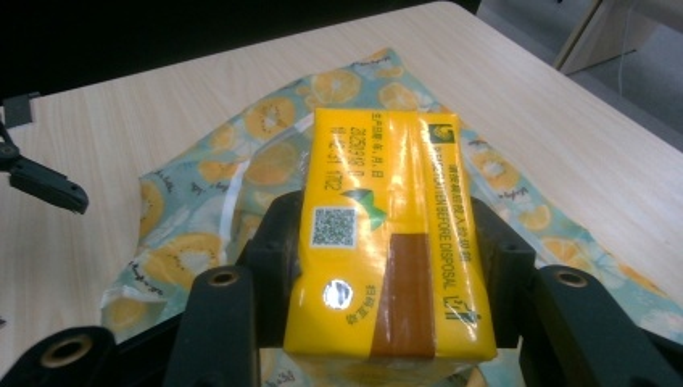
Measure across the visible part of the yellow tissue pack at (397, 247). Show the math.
Actual span ~ 4.1 cm
Opposite edges: (298, 247), (476, 247)
Apparent span = 476 - 298 = 178 px
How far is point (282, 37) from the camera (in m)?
0.417
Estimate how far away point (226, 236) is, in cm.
20.4
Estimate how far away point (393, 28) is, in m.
0.443
